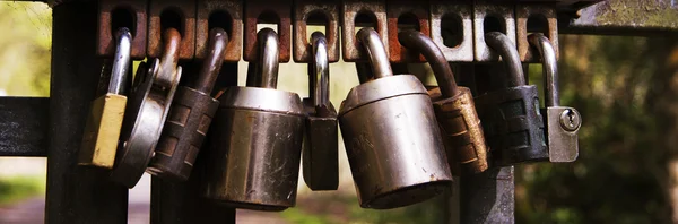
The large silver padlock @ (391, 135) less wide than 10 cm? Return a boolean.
True
